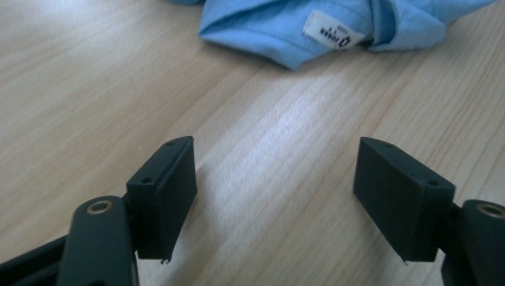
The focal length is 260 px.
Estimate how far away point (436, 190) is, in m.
0.060
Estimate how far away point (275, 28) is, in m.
0.127
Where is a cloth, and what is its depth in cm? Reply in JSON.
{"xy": [290, 31], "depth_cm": 12.5}
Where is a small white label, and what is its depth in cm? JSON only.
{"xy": [334, 35], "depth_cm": 12.4}
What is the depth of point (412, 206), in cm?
6.5
